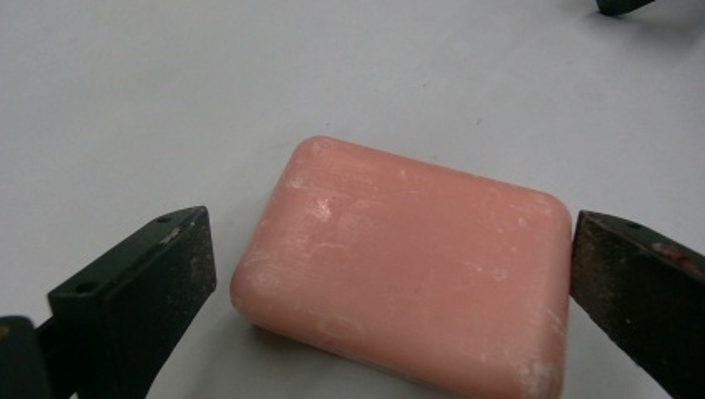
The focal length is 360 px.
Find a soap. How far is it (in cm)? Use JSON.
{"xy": [403, 270], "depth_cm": 8.4}
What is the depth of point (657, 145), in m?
0.136
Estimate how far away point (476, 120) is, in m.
0.142
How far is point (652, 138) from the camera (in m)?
0.137
